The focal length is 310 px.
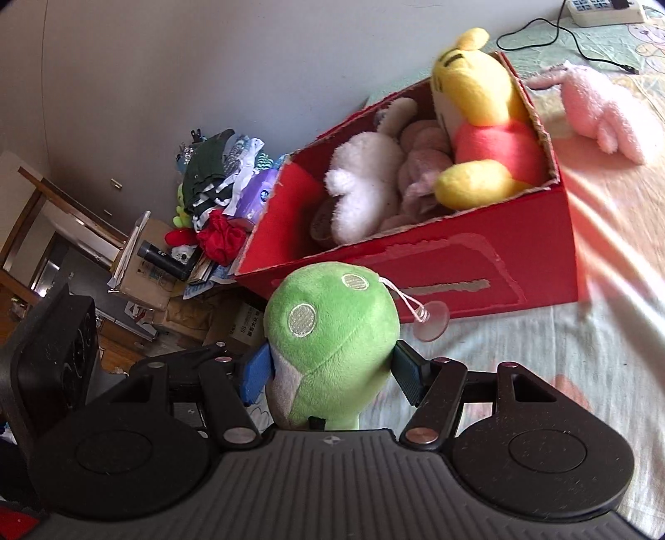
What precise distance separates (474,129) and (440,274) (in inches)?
4.04

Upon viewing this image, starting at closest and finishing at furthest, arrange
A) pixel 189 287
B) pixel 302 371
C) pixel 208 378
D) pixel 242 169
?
pixel 208 378 < pixel 302 371 < pixel 242 169 < pixel 189 287

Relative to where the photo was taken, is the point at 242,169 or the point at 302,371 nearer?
the point at 302,371

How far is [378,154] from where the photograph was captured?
0.875 ft

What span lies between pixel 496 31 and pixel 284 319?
70.1 cm

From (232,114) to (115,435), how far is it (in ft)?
3.332

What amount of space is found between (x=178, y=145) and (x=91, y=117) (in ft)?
1.761

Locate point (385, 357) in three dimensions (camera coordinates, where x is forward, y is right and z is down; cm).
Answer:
(12.1, 2.1, 3.6)

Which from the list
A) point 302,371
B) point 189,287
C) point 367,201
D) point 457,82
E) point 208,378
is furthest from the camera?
point 189,287

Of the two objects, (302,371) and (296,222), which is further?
(296,222)

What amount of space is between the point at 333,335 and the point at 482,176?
0.116 metres

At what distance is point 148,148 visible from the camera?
1.102 m

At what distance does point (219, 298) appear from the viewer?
1.356m

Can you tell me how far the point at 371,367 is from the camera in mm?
117

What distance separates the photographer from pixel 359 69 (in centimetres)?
63.8

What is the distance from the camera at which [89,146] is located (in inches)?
45.89

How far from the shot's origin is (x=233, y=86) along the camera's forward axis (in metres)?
0.762

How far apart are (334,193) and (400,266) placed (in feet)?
0.298

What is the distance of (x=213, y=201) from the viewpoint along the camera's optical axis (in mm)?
809

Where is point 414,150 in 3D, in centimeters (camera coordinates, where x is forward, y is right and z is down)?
(24.9, 7.0, -10.3)

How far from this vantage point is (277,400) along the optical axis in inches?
4.89

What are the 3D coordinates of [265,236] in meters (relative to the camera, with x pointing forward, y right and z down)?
(0.340, -0.076, -0.036)

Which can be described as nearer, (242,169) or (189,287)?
(242,169)
